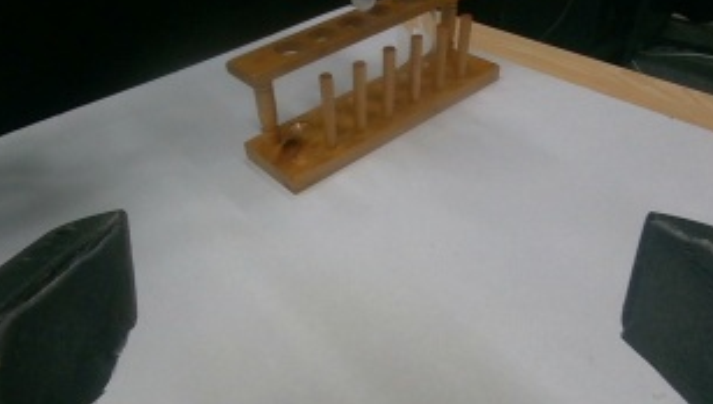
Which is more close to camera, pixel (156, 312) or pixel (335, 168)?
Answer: pixel (156, 312)
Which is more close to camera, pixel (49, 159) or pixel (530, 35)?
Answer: pixel (49, 159)
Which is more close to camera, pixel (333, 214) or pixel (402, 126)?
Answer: pixel (333, 214)
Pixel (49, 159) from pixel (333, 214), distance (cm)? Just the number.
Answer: 26.0
